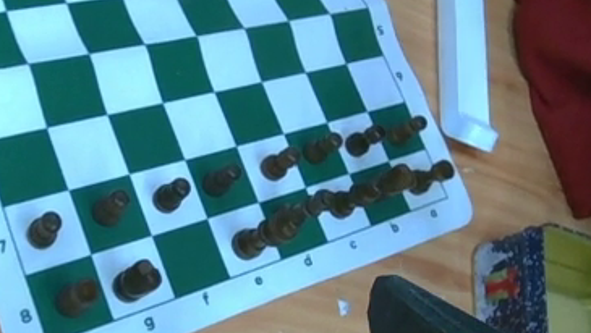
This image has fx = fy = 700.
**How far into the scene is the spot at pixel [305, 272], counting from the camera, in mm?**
424 millimetres

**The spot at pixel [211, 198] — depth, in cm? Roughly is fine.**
41 centimetres

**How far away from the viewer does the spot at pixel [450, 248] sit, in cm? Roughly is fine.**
50 centimetres

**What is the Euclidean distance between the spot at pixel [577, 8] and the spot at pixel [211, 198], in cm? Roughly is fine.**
35 centimetres

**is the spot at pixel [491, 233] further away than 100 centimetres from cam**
no

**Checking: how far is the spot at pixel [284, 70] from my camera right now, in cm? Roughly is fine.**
47 centimetres

